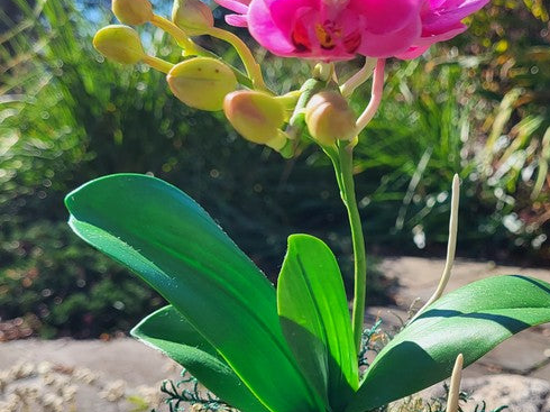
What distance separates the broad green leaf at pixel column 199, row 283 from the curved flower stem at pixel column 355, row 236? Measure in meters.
0.075 m

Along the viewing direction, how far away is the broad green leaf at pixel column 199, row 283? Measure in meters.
0.519 m

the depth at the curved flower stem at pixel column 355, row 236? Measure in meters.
0.527 m

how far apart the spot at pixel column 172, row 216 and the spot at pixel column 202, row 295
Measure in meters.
0.042 m

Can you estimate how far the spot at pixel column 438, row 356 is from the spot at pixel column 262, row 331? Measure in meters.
0.085 m

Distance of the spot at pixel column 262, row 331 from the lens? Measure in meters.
0.534 m

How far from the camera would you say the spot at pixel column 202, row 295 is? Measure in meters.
0.515 m

